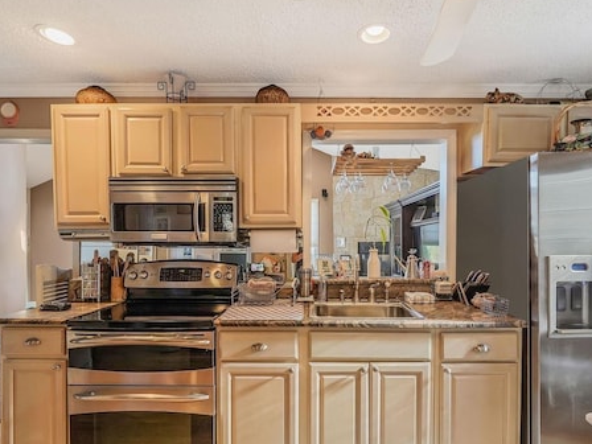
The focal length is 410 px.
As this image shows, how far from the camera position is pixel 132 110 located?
2.74 metres

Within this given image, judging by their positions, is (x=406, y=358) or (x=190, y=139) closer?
(x=406, y=358)

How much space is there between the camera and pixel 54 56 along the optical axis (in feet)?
8.63

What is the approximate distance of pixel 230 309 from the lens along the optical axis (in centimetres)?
249

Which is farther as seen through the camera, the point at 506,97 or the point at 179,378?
the point at 506,97

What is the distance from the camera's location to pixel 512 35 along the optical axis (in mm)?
2274

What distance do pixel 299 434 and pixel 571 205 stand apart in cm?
184

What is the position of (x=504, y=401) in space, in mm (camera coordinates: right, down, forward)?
(1108, 953, 2104)

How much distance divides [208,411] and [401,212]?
101 inches

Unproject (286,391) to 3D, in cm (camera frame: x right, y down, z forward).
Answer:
(-5, 91, 217)

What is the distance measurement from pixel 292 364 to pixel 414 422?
72 centimetres

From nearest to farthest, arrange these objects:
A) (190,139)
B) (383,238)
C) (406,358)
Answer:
1. (406,358)
2. (190,139)
3. (383,238)

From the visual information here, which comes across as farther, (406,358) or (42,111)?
(42,111)

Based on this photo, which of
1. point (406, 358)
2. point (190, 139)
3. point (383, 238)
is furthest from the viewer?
point (383, 238)

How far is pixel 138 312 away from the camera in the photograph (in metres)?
2.45

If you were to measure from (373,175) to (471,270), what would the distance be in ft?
4.16

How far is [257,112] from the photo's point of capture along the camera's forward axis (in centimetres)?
271

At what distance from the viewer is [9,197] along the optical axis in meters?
5.73

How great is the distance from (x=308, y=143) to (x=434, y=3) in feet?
4.20

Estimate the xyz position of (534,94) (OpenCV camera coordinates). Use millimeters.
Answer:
(1706, -906, 2920)

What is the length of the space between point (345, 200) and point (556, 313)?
234cm

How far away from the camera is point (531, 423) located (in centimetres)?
205

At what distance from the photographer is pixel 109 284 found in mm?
2880
